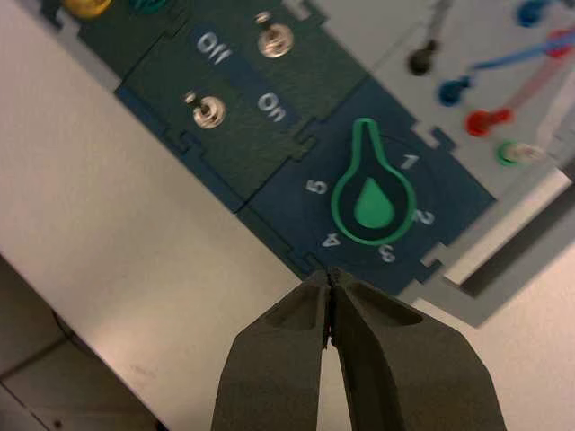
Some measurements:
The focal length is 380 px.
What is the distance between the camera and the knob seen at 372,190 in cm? 19.3 centimetres
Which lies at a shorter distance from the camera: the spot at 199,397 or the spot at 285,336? The spot at 285,336
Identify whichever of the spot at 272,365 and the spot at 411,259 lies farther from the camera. The spot at 411,259
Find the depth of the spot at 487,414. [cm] 6.8 centimetres
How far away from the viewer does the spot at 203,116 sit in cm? 21.9 centimetres
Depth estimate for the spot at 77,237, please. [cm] 33.5 centimetres
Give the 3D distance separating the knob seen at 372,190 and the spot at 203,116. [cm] 10.4 centimetres
